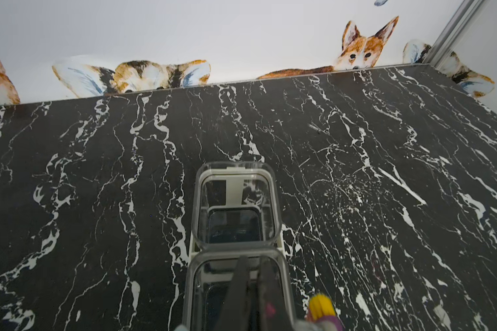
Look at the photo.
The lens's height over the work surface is 29.1 cm.
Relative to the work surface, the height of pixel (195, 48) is 5.6 cm.
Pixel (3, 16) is 12.1 cm above the work surface.
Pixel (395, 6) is 12.4 cm above the work surface.
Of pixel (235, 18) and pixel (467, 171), pixel (235, 18) is higher.
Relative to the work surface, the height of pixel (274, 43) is 5.7 cm.
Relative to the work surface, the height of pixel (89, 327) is 0.0 cm.
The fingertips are 18.6 cm off the work surface.
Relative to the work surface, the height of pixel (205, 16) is 11.3 cm.
